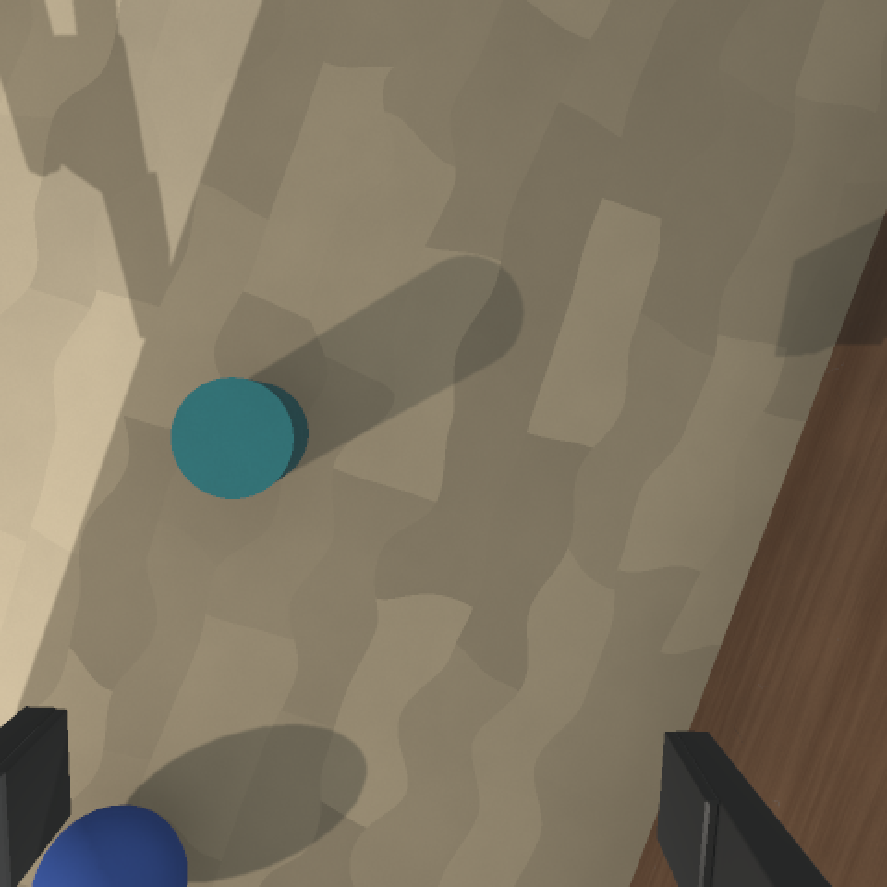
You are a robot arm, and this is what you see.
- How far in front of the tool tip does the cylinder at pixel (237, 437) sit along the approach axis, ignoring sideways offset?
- Approx. 6.7 centimeters.
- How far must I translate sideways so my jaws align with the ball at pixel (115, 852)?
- Left 7.4 centimeters.
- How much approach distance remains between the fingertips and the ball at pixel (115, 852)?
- Approx. 6.1 centimeters.
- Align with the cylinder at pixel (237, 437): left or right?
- Left.
